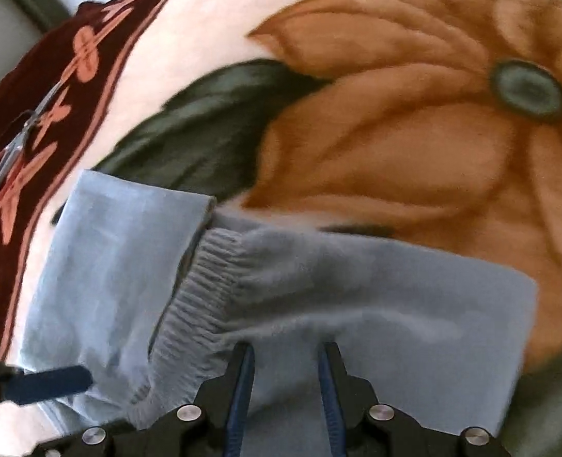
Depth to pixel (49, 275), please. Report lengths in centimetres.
approximately 18.9 cm
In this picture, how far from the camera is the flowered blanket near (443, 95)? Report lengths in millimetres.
approximately 207 mm
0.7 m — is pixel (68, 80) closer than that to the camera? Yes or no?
yes
